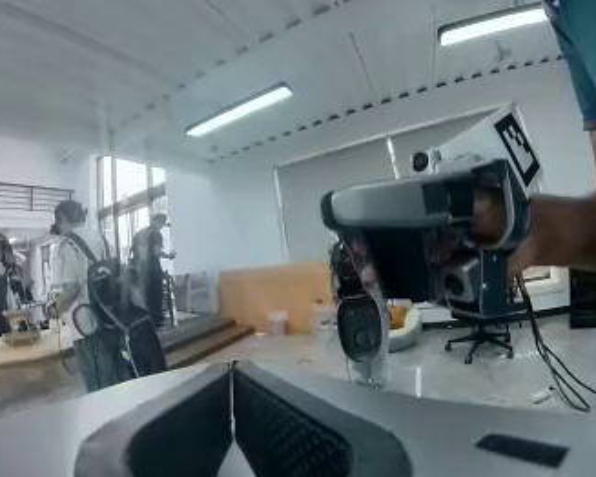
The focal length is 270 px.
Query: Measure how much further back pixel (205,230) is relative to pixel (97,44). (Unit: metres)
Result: 3.21 metres
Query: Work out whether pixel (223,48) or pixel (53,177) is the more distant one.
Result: pixel (53,177)
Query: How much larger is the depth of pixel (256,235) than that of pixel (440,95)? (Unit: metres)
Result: 1.04 metres
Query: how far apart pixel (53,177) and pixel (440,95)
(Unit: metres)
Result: 9.03 metres
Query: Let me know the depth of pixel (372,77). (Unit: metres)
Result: 2.77 metres
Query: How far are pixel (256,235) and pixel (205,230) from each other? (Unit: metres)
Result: 1.02 metres
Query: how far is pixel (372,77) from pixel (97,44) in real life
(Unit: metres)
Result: 2.67 metres
